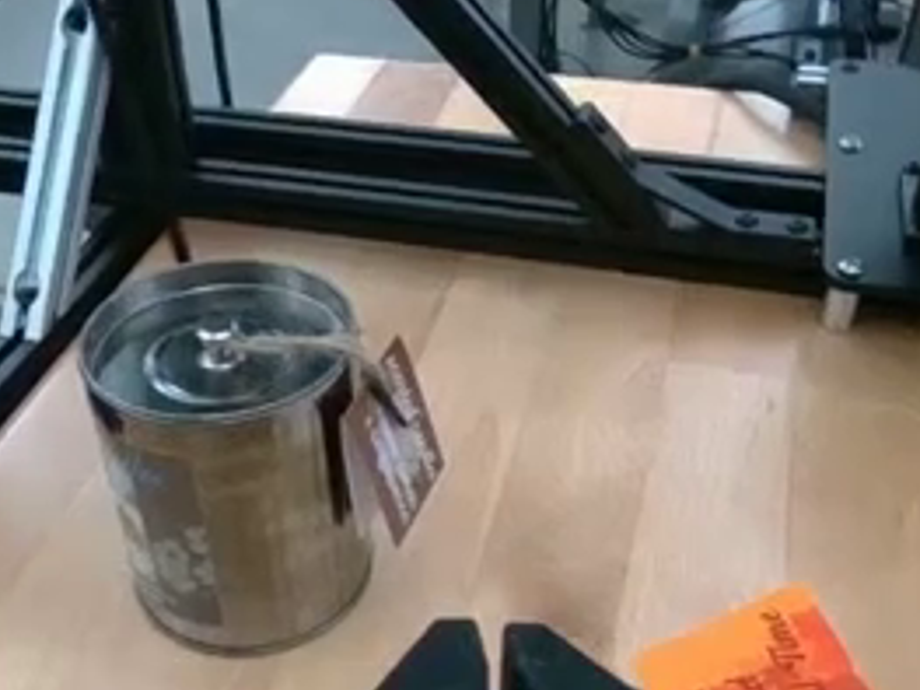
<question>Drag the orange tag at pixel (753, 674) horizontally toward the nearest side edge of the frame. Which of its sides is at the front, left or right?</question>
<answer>right</answer>
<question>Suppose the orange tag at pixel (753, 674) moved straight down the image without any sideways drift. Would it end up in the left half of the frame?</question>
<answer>no</answer>
